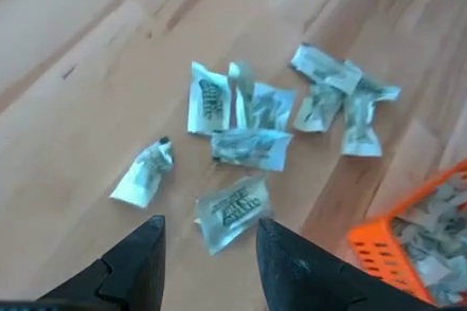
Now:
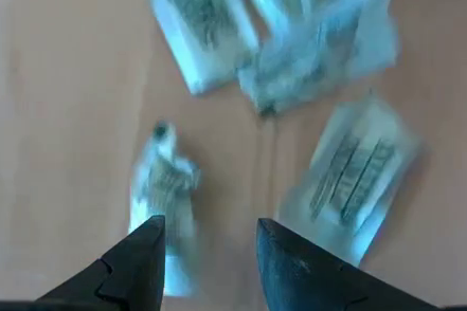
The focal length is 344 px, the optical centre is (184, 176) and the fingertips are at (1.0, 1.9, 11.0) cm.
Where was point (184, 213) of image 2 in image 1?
[156, 179]
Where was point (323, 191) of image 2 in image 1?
[222, 204]
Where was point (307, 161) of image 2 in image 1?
[222, 188]
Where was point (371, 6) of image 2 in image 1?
[279, 141]
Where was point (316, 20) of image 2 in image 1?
[256, 133]
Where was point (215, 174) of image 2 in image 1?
[177, 172]
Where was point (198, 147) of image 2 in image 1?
[177, 157]
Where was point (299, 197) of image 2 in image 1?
[210, 200]
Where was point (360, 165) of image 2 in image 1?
[244, 202]
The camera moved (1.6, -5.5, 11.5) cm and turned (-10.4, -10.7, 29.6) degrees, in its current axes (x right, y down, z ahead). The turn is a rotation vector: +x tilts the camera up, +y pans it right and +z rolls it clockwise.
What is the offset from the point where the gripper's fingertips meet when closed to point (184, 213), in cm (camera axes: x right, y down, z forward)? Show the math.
In image 1: (156, 179)
Lens distortion: small
With the camera's turn undone = (156, 179) rotated by (10.4, 10.7, -29.6) degrees = (207, 116)
Shift in y = 116 - 213 = -97 px
Pixels from centre = 116 - 176 = -60 px
Depth = (focal length · move down - pixels from centre · move ahead) / shift = (344 · (-5.5) - (-60) · 11.5) / (-97) = (-1892 - (-690)) / (-97) = -1202 / (-97) = 12.4 cm
Right of the camera = (x - centre x) · depth / focal length = (184 - 184) · 12.4 / 344 = 0.0 cm
Down from the camera = (y - centre y) · depth / focal length = (213 - 176) · 12.4 / 344 = 1.3 cm
Offset = (right, down, depth) - fingertips = (0.0, 1.3, 12.4) - (1.0, 1.9, 11.0) = (-1.0, -0.6, 1.4) cm
Between the fingers? no
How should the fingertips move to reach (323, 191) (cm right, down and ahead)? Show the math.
In image 1: (222, 204)
Lens distortion: small
With the camera's turn undone = (222, 204) rotated by (10.4, 10.7, -29.6) degrees = (280, 103)
Shift in y = 103 - 191 = -88 px
Pixels from centre = 103 - 176 = -73 px
Depth = (focal length · move down - pixels from centre · move ahead) / shift = (344 · (-5.5) - (-73) · 11.5) / (-88) = (-1892 - (-839.5)) / (-88) = -1052.5 / (-88) = 12.0 cm
Right of the camera = (x - centre x) · depth / focal length = (323 - 184) · 12.0 / 344 = 4.8 cm
Down from the camera = (y - centre y) · depth / focal length = (191 - 176) · 12.0 / 344 = 0.5 cm
Offset = (right, down, depth) - fingertips = (4.8, 0.5, 12.0) - (1.0, 1.9, 11.0) = (3.8, -1.4, 1.0) cm
Between the fingers? maybe
